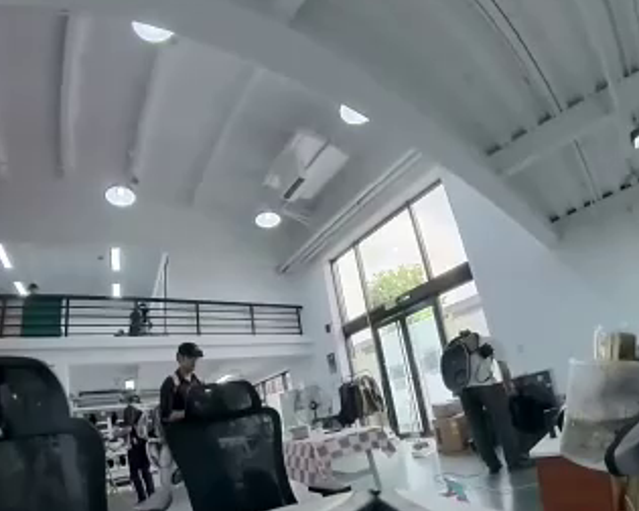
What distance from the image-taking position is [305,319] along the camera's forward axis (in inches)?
293.84

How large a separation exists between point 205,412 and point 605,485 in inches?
77.09

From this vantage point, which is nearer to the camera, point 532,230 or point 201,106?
point 532,230

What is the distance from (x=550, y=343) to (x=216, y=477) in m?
4.022

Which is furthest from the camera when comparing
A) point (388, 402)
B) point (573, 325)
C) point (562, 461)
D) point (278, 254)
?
point (278, 254)

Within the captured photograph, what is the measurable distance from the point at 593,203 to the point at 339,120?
13.854 feet

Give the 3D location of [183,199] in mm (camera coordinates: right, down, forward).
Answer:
(-3094, -1353, 7119)

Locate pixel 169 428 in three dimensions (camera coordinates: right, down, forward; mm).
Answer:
(-652, 675, 1094)

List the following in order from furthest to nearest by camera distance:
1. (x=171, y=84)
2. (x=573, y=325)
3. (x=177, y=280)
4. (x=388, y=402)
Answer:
(x=177, y=280) → (x=388, y=402) → (x=171, y=84) → (x=573, y=325)

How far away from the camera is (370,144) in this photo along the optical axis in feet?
19.956

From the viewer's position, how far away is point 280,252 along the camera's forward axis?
826.0 cm

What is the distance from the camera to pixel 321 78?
1.449 metres

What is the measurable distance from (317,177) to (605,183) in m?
4.935

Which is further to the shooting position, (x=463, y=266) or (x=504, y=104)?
(x=463, y=266)

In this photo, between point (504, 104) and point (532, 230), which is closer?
point (504, 104)

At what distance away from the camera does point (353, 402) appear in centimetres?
536.6

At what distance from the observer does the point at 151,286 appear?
26.472 feet

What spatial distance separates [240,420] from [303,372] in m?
6.169

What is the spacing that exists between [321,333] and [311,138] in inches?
160.25

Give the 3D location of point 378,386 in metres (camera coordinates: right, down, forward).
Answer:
(1.164, 2.624, 5.714)

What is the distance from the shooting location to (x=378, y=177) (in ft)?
18.673

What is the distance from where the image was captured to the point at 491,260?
13.419ft

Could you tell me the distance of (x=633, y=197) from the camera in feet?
8.801
